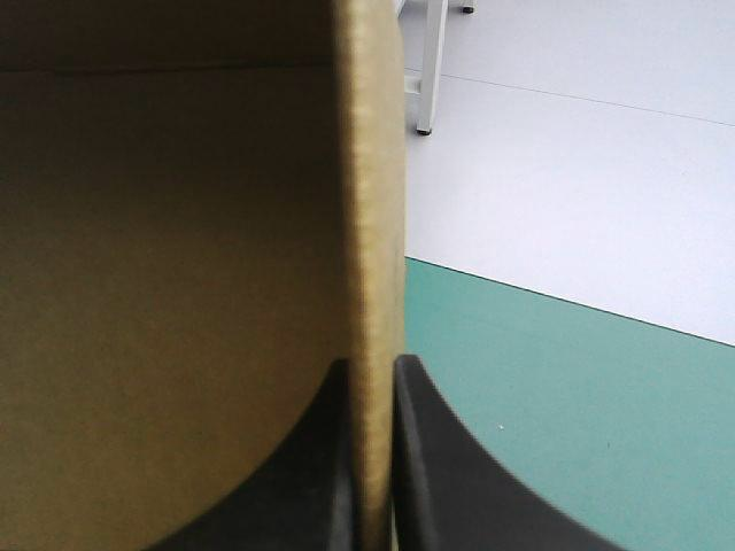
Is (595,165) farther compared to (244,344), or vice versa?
(595,165)

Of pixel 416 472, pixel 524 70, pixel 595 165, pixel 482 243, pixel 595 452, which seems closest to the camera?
pixel 416 472

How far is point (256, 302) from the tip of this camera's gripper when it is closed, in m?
0.078

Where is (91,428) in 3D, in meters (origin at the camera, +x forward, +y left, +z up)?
(0.198, 0.095, -0.062)

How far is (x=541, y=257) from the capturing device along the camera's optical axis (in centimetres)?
176.4

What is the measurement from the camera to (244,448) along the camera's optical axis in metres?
0.190

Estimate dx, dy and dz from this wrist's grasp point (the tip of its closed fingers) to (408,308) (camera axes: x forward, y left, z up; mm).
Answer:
(465, -42, -29)

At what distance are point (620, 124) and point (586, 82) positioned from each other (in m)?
0.319

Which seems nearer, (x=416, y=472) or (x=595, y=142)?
(x=416, y=472)

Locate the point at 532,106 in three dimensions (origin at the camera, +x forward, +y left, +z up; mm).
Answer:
(2350, -684, 589)

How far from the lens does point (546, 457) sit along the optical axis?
481mm

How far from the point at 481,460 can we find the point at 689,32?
322.7 cm

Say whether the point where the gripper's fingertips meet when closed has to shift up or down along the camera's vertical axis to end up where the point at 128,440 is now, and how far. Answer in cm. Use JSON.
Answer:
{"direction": "down", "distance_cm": 3.4}

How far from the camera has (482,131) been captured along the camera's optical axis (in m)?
2.236

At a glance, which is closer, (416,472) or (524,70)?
(416,472)

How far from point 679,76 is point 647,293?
51.63 inches

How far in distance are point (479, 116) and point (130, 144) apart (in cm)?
223.2

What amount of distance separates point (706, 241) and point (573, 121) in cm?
72.2

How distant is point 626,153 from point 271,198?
7.233 feet

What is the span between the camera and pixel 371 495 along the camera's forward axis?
0.088m

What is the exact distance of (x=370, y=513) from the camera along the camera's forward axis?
88 mm

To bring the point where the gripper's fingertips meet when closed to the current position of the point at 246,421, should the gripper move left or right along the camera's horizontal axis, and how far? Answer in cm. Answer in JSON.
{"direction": "left", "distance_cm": 4.1}

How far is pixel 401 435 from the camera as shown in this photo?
0.295 feet

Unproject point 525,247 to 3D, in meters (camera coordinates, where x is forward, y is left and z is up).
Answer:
(1.799, -0.503, 0.005)

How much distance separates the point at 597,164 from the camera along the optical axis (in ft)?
6.843

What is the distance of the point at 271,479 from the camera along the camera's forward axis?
0.075m

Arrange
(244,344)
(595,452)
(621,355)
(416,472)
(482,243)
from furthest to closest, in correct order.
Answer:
(482,243)
(621,355)
(595,452)
(244,344)
(416,472)
